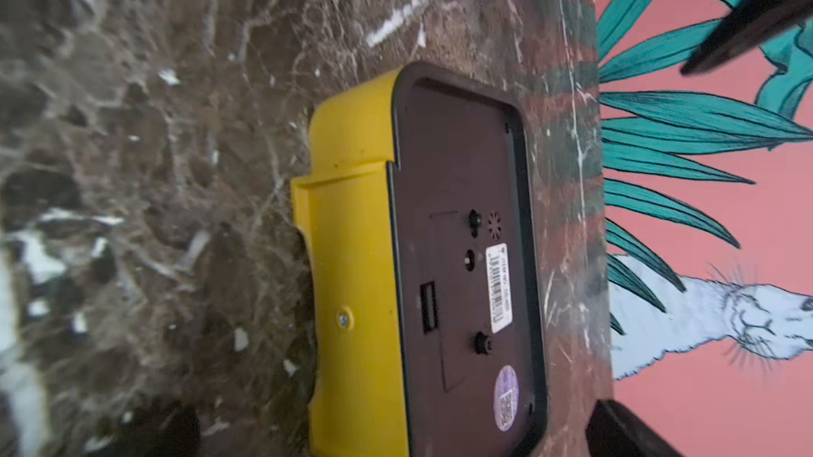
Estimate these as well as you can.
[INFO] the alarm at x=467, y=259 L/R: Right.
[INFO] the alarm at x=467, y=259 vertical misalignment, end effector frame: Up 0.003 m.
